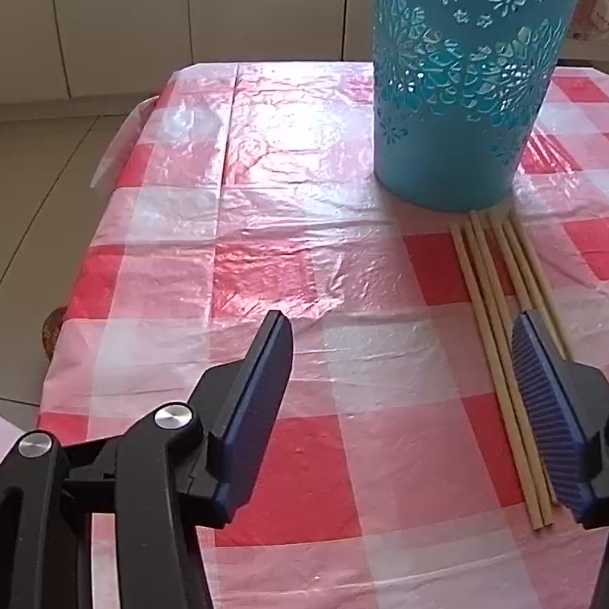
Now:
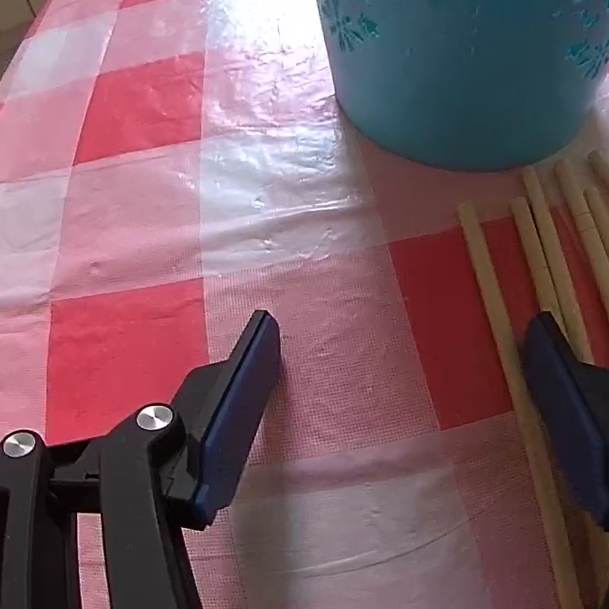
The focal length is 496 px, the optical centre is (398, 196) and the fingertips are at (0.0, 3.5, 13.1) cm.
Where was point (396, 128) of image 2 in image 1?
[409, 186]
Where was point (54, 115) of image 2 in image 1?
[198, 155]
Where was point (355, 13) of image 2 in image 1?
[399, 126]
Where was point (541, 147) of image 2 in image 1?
[481, 202]
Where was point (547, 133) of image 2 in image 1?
[484, 196]
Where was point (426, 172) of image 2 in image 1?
[421, 210]
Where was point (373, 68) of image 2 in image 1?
[401, 154]
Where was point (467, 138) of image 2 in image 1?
[443, 192]
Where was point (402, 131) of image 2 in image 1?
[412, 188]
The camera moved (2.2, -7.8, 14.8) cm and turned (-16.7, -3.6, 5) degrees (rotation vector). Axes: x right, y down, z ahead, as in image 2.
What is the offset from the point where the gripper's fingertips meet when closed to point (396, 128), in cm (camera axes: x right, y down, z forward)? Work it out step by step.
Same point in image 1: (409, 186)
Lens distortion: small
Without the rotation = (409, 186) rotated by (16.7, 3.6, -5) degrees = (434, 34)
Shift in y = 34 − 128 = -94 px
Pixels from centre = 34 − 196 = -162 px
Depth = (focal length × move down − pixels from centre × move ahead) / shift = (496 × (-7.8) − (-162) × 14.8) / (-94) = (-3868.8 − (-2397.6)) / (-94) = -1471.2 / (-94) = 15.7 cm
Right of the camera = (x − centre x) × depth / focal length = (396 − 398) × 15.7 / 496 = -0.1 cm
Down from the camera = (y − centre y) × depth / focal length = (128 − 196) × 15.7 / 496 = -2.2 cm
From the fingertips = (right, down, depth) − fingertips = (-0.1, -2.2, 15.7) − (0.0, 3.5, 13.1) = (-0.1, -5.7, 2.6) cm
Between the fingers? no
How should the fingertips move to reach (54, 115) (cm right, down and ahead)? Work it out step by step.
Same point in image 1: (198, 155)
Lens distortion: too large to triangulate
Depth by eye ≈ 17.8 cm
Right of the camera ≈ -15.2 cm
Down from the camera ≈ -3.6 cm
From the fingertips = (right, down, depth) − fingertips = (-15.2, -3.6, 17.8) − (0.0, 3.5, 13.1) = (-15.2, -7.1, 4.7) cm
Between the fingers? no
